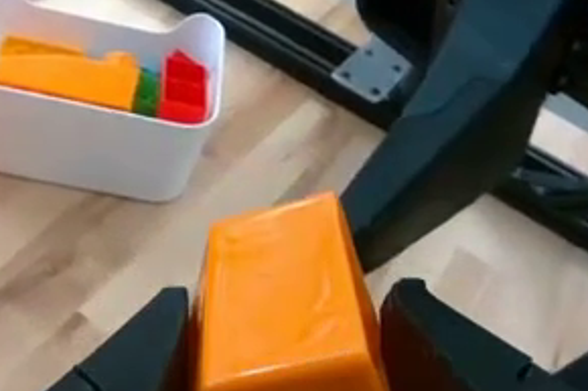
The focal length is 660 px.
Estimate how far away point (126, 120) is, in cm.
41.0
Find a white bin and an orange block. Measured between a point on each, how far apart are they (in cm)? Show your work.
White bin: pixel (9, 130), depth ≈ 42.5 cm
Orange block: pixel (71, 77), depth ≈ 44.0 cm
Gap in the image plane ≈ 5.3 cm
Depth gap = 44.0 - 42.5 = 1.5 cm
Distance = sqrt(gap in the image plane^2 + depth gap^2) = sqrt(5.3^2 + 1.5^2) = 5.5 cm
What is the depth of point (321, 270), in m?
0.085
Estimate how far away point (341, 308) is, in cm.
7.8
